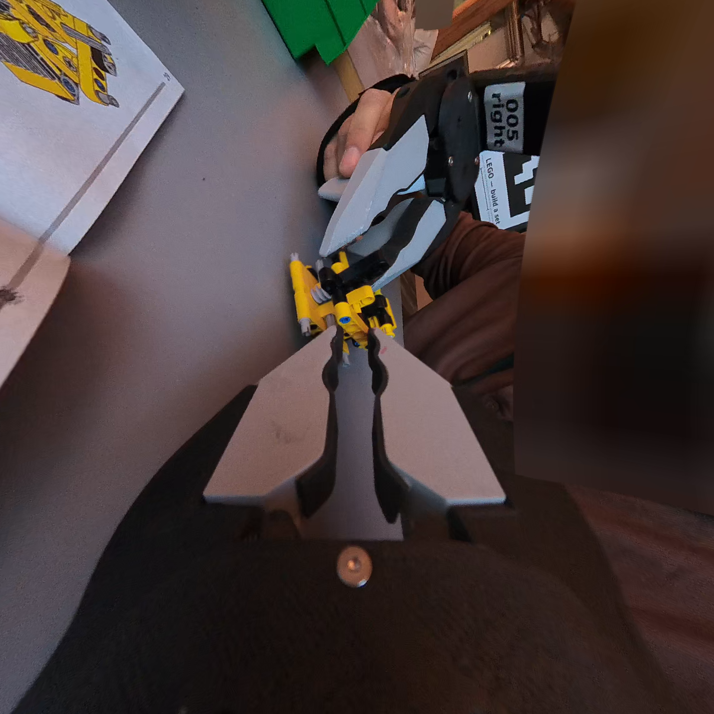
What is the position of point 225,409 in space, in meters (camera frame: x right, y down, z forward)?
(-0.038, 0.015, 0.086)

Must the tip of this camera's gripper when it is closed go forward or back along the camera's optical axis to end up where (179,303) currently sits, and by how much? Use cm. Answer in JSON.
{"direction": "back", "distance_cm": 3.9}

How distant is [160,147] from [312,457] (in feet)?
0.472

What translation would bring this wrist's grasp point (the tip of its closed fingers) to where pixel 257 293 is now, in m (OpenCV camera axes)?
(-0.051, -0.017, 0.001)

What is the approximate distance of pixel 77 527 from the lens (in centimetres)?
7.3

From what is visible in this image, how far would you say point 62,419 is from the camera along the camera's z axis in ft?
0.249

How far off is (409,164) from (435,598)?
0.199 meters

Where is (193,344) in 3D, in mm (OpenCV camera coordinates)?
(-62, -5, 114)

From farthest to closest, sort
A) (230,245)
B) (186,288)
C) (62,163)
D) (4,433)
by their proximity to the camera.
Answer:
(230,245) > (186,288) > (62,163) > (4,433)

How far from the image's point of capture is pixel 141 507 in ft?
0.203

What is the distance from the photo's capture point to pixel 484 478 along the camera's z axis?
6.8 centimetres

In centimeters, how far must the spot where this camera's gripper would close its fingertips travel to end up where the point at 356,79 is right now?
49.1

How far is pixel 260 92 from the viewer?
217mm

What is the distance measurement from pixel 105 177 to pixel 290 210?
0.125 m

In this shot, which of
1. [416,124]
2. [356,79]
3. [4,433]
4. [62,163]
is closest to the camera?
[4,433]

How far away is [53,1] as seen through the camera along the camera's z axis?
0.333 feet

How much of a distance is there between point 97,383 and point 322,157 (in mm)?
238

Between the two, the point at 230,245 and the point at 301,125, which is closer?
the point at 230,245

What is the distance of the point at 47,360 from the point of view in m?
0.076

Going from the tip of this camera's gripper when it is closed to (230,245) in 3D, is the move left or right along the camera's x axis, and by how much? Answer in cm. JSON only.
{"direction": "left", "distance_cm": 6.1}

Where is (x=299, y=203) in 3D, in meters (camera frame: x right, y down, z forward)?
(-0.043, -0.113, 0.221)

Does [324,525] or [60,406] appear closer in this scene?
[60,406]

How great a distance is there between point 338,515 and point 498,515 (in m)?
0.119

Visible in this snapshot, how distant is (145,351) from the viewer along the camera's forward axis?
0.098 meters

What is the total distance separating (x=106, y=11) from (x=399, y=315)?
303mm

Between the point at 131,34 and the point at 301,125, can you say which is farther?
the point at 301,125

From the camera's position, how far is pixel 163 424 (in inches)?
3.80
